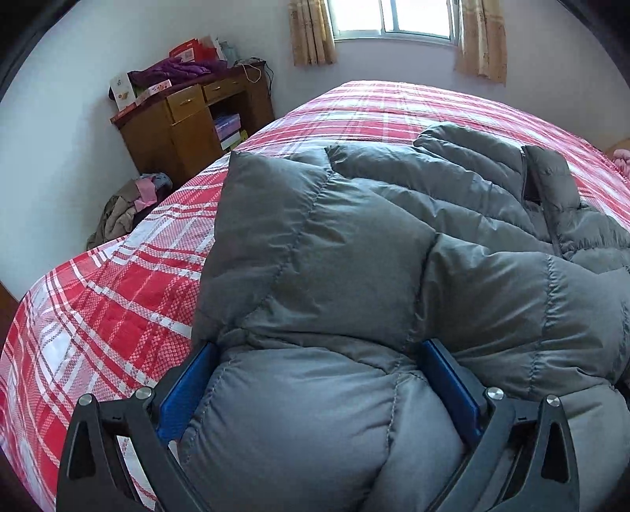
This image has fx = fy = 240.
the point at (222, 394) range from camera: 8.0 cm
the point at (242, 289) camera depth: 10.0 cm
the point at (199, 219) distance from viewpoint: 21.2 cm
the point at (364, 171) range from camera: 14.0 cm
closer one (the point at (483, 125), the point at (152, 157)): the point at (483, 125)
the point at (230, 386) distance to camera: 8.2 cm
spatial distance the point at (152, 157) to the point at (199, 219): 142.8 cm
